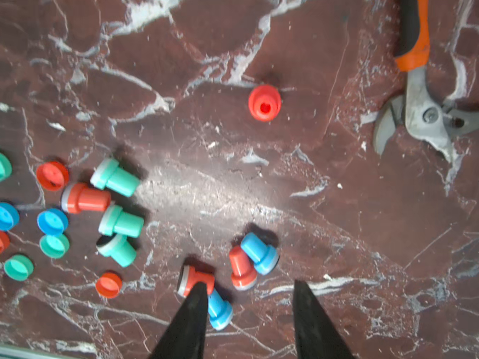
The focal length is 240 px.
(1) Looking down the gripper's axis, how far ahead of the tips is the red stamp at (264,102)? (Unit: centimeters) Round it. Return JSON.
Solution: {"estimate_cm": 11}
